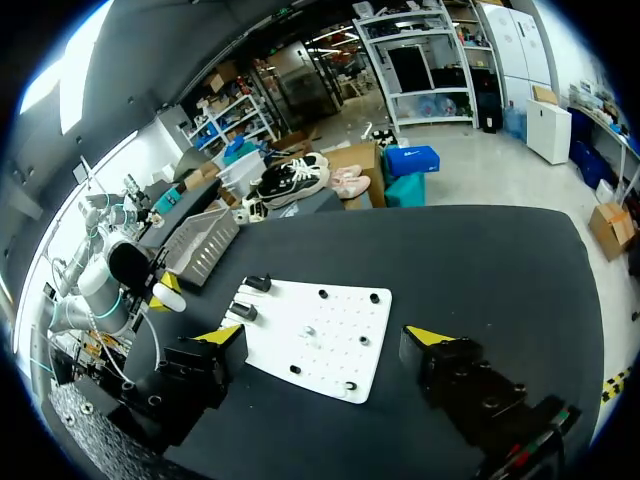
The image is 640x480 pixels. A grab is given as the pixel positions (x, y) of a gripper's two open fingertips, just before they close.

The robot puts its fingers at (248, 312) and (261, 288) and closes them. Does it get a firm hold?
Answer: No

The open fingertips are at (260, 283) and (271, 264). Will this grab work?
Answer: No

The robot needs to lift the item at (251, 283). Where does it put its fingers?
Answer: [[255, 301], [267, 272]]

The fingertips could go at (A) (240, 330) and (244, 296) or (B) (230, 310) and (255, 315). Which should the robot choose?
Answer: A

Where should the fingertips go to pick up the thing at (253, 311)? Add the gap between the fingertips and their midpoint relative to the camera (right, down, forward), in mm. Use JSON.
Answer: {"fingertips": [[239, 329], [254, 298]], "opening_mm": 64, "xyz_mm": [-138, 113, 347]}

